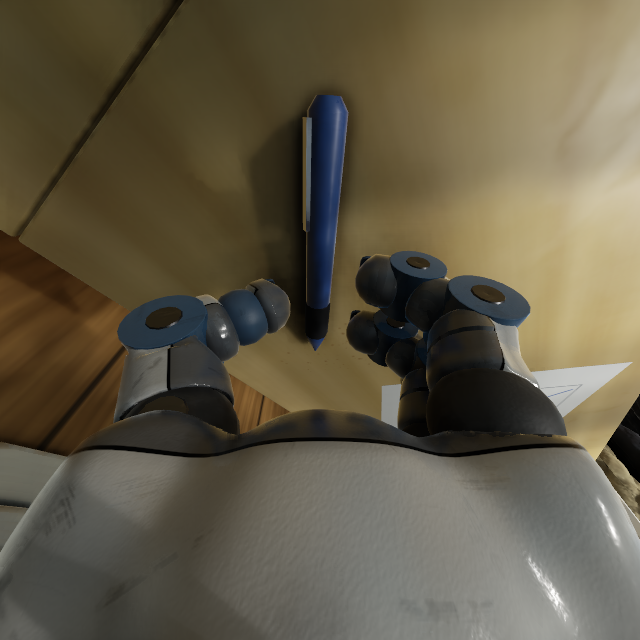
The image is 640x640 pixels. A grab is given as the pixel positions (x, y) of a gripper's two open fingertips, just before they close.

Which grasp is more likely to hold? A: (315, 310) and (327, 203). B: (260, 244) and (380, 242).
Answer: B

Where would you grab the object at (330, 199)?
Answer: [[286, 264], [351, 267]]

